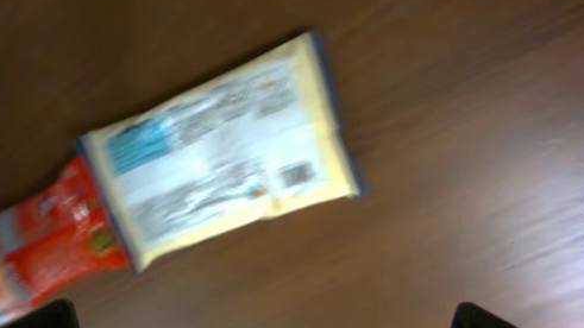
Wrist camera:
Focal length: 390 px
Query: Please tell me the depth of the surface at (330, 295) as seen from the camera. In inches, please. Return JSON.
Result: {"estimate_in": 14.3}
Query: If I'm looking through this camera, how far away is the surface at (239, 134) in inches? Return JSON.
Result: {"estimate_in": 12.4}
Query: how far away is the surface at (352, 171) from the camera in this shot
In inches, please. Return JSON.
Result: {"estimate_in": 12.6}
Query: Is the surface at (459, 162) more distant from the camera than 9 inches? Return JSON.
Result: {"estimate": true}
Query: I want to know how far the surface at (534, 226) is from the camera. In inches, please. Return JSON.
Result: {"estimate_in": 13.0}
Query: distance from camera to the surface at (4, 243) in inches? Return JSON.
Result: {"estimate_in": 14.2}
